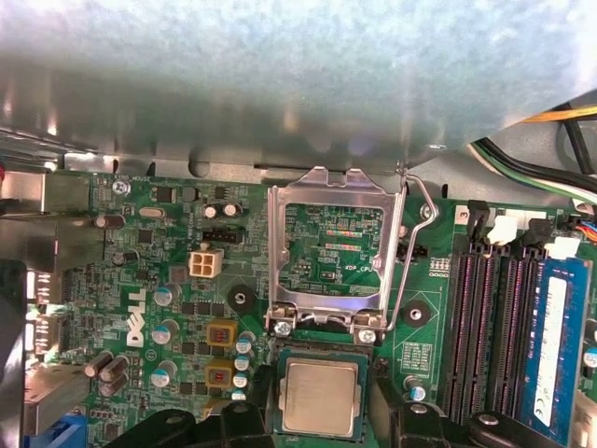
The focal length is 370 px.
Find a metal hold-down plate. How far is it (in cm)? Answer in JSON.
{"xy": [293, 307], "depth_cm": 15.4}
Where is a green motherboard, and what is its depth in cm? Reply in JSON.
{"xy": [332, 242], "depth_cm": 15.7}
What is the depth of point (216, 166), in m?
0.167
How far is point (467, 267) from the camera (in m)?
0.149
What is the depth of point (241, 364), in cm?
15.4
